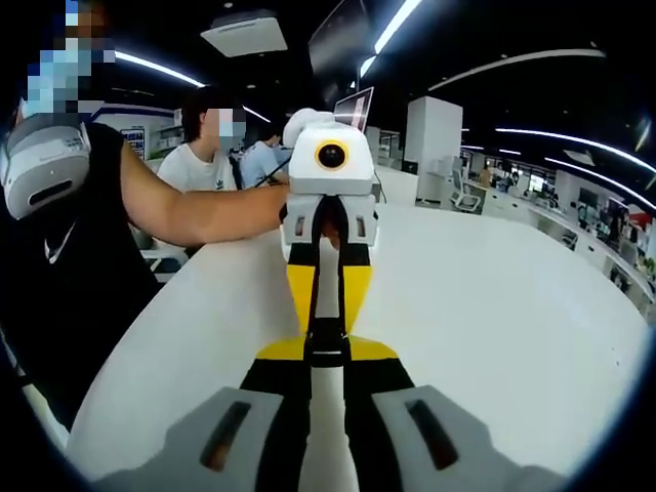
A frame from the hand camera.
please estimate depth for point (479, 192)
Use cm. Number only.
262

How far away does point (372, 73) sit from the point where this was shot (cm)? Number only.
334

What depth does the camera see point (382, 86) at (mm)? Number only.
3913

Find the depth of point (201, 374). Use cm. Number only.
12

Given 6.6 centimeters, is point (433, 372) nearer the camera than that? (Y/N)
N

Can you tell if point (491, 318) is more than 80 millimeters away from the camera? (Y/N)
Y

